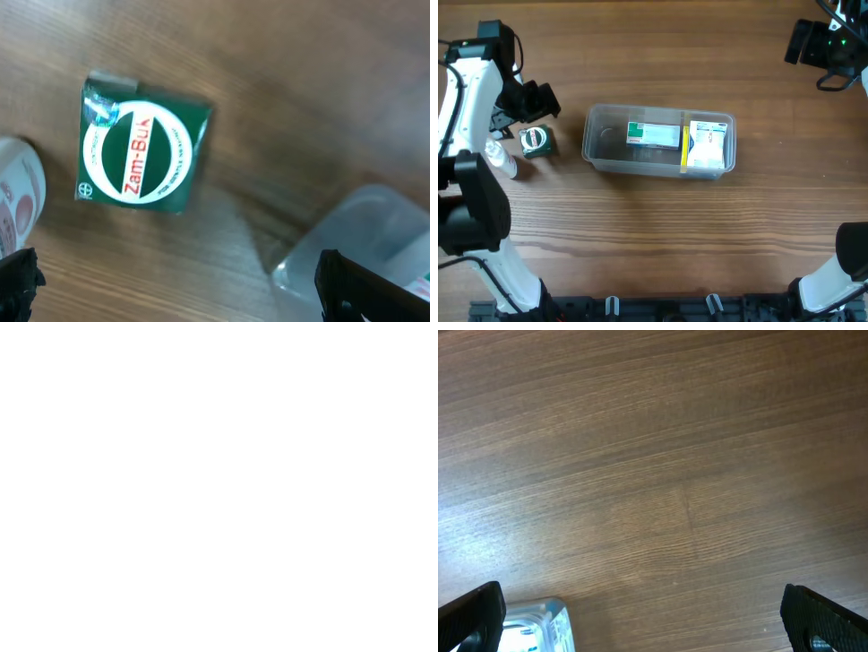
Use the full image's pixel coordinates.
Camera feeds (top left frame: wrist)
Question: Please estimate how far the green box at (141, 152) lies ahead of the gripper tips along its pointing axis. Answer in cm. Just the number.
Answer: 6.7

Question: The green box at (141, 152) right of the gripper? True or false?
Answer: false

